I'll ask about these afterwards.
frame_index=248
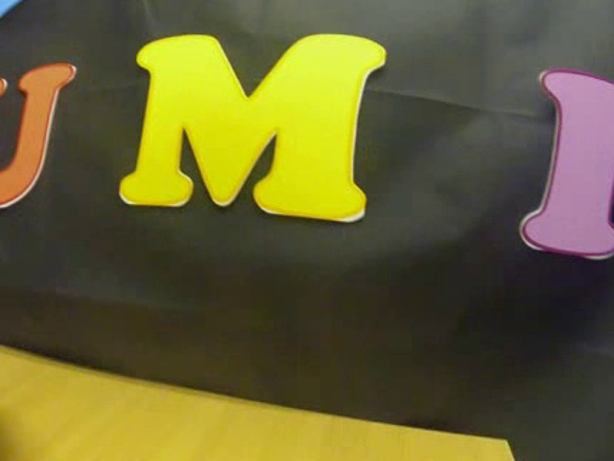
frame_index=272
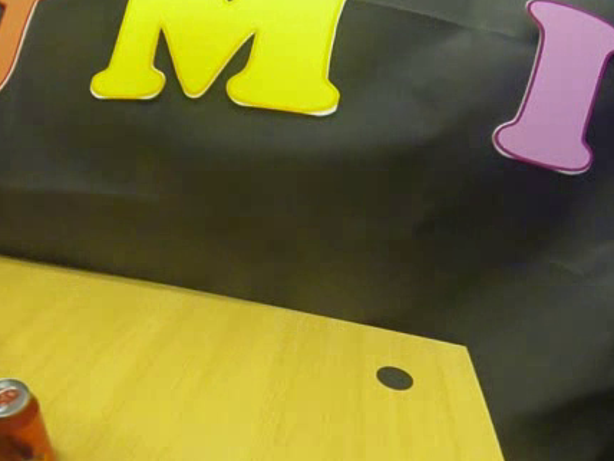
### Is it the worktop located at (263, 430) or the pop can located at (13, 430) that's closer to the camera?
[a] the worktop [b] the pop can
b

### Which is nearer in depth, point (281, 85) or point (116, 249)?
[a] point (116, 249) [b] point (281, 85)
b

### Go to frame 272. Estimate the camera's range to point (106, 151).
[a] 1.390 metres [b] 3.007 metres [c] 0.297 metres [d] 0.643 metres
d

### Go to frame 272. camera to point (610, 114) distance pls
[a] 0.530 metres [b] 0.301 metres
a

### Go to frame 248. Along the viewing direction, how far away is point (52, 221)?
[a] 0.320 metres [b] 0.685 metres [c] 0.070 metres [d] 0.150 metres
b

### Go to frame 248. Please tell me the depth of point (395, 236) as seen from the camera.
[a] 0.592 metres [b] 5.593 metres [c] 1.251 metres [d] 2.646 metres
a

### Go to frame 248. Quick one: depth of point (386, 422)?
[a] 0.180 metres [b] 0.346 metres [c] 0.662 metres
c

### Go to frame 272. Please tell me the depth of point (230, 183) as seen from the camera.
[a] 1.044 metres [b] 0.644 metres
b

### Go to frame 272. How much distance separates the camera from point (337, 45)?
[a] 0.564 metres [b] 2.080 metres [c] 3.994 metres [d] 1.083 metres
a

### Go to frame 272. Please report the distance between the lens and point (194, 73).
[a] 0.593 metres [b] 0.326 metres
a

